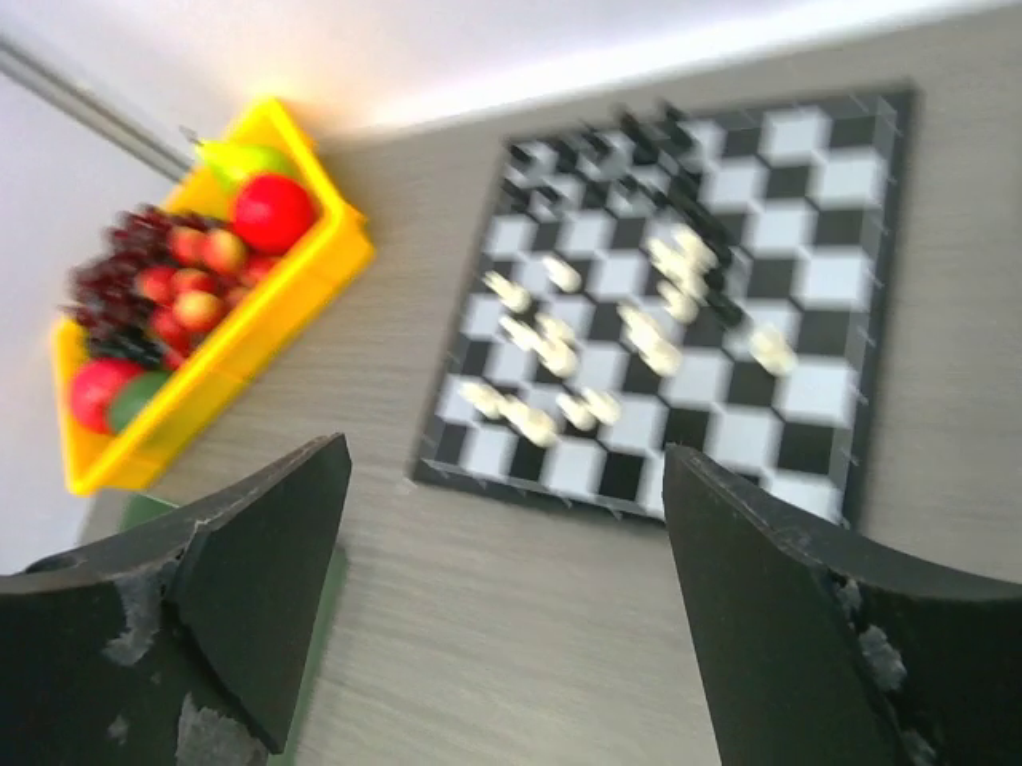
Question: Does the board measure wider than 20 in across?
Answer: No.

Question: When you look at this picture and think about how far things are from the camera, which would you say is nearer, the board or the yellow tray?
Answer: The board.

